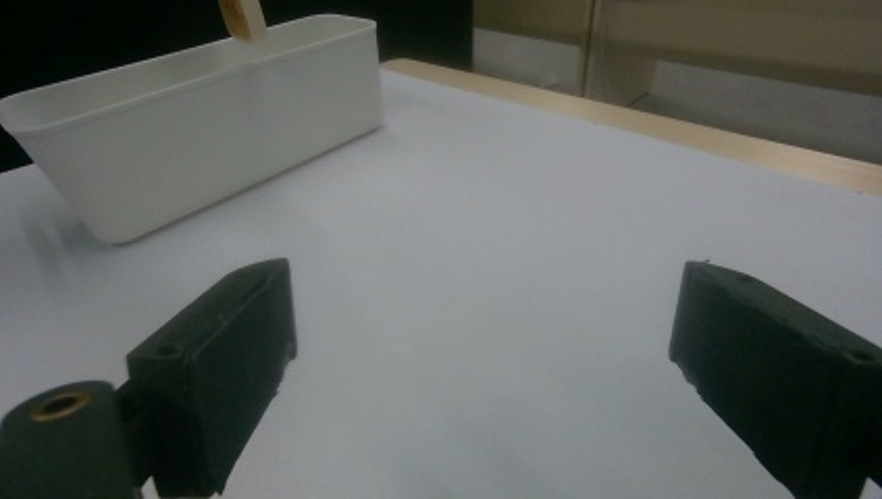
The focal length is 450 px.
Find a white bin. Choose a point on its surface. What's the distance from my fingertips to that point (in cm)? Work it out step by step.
Where the fingertips would meet: pixel (475, 276), depth: about 11.2 cm
White bin: pixel (150, 136), depth: about 30.5 cm
Ahead = object depth - fingertip depth = 30.5 - 11.2 = 19.3 cm
Right of the fingertips: about -20.5 cm
Down from the fingertips: about -8.4 cm
Total distance = sqrt(ahead^2 + right^2 + down^2) = sqrt(19.3^2 + (-20.5)^2 + (-8.4)^2) = 29.4 cm
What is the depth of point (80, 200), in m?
0.299
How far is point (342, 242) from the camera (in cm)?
31.1
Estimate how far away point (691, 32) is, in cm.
145.7
